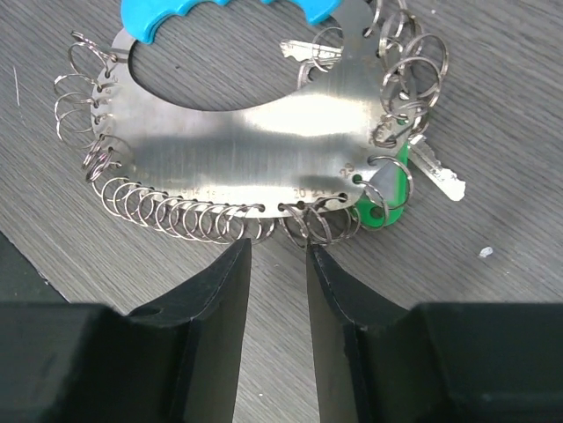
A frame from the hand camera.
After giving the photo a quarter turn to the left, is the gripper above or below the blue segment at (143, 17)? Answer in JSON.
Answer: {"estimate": "above"}
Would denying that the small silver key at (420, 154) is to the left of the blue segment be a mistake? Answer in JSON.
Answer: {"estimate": "no"}
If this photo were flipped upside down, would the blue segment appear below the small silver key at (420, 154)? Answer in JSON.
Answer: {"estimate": "yes"}
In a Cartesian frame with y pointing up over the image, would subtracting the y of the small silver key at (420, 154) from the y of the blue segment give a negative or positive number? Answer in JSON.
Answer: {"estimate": "positive"}
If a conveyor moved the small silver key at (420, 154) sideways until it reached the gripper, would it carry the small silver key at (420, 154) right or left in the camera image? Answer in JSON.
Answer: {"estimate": "left"}
